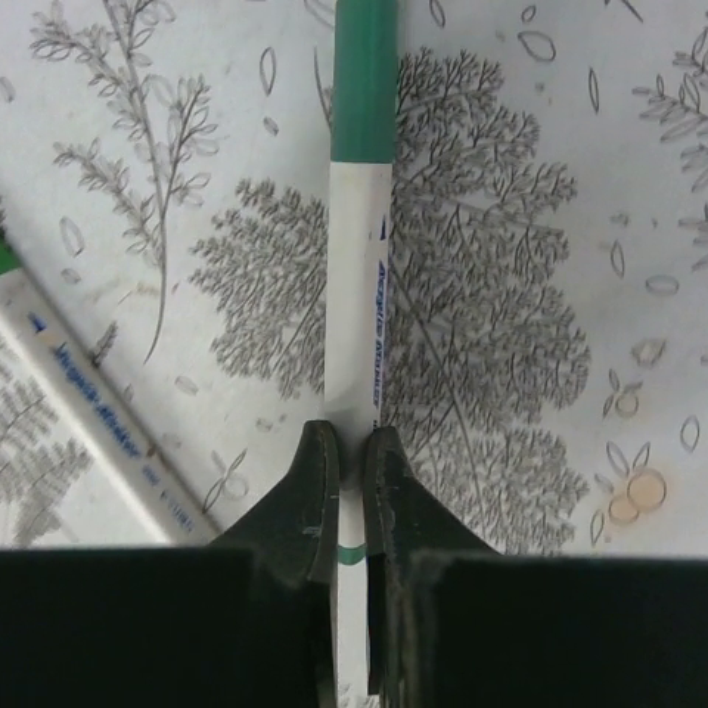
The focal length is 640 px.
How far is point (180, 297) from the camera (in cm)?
15.1
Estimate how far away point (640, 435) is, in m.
0.157
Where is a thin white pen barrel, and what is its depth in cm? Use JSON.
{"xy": [12, 303], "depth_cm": 14.4}
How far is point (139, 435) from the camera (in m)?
0.159
